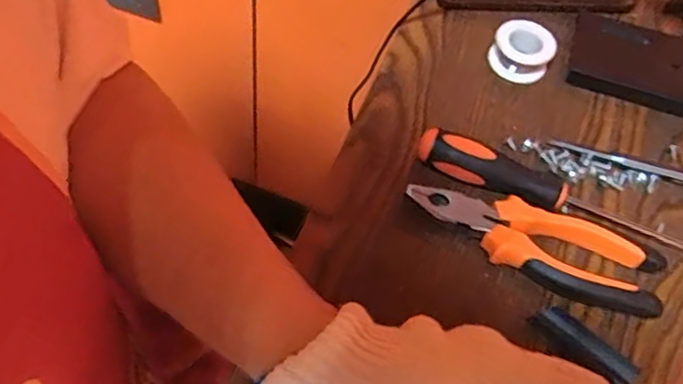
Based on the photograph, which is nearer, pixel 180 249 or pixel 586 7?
pixel 180 249

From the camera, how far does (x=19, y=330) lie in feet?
0.77

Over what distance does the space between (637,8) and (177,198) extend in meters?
0.39

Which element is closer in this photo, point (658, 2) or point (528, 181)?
point (528, 181)

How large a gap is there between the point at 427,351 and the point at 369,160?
0.619ft

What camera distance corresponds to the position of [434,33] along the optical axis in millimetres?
489

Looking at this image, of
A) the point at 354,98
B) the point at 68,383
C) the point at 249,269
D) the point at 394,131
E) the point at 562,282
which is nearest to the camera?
the point at 68,383

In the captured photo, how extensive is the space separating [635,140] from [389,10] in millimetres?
442

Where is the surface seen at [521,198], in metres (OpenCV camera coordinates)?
(0.108, 0.004, 0.390)

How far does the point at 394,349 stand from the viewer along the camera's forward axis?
10.54 inches

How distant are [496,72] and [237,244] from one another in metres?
0.25

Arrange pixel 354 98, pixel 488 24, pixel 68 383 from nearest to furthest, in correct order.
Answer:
pixel 68 383, pixel 488 24, pixel 354 98

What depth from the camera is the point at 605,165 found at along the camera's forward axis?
42.5 cm

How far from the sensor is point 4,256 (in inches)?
8.91

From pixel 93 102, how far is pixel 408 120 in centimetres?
20.6

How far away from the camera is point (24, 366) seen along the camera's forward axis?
0.782ft

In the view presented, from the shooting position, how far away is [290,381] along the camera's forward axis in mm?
261

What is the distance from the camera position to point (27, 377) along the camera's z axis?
239 millimetres

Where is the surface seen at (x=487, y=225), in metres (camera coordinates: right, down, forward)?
(0.086, 0.020, 0.381)

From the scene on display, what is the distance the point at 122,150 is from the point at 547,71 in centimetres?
30.3

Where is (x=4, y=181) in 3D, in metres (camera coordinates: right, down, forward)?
(-0.122, -0.004, 0.227)

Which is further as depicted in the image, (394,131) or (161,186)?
(394,131)

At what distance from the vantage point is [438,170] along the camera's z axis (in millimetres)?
409
